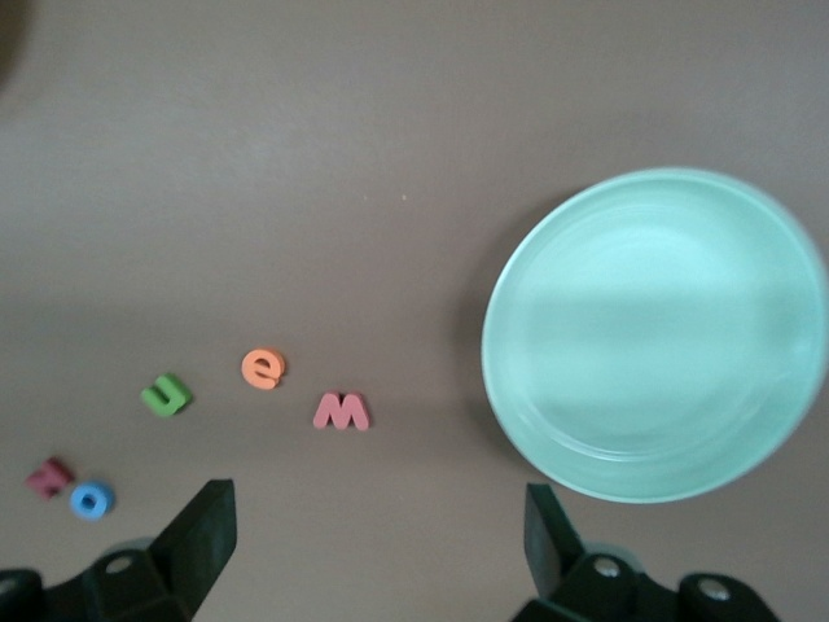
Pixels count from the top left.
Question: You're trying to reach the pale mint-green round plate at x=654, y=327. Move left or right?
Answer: right

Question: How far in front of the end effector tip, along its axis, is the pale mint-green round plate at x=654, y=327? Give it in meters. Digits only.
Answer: 0.147

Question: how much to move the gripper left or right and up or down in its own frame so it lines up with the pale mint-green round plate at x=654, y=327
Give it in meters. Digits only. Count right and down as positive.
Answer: 0.158, -0.034

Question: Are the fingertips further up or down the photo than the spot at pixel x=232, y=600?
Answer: up

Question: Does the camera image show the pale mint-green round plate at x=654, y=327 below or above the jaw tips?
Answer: above

